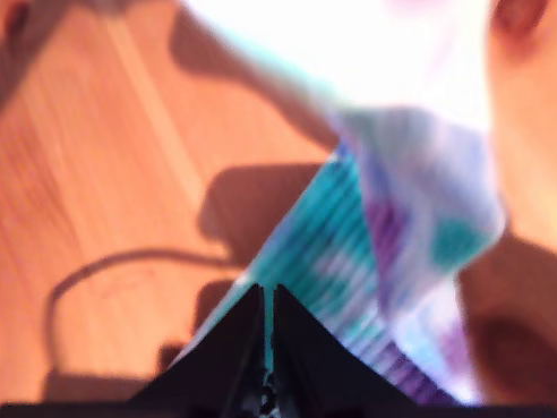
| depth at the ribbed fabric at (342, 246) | 15.0 cm. |
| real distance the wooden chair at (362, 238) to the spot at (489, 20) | Not in this picture. |
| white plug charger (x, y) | No white plug charger in view. |
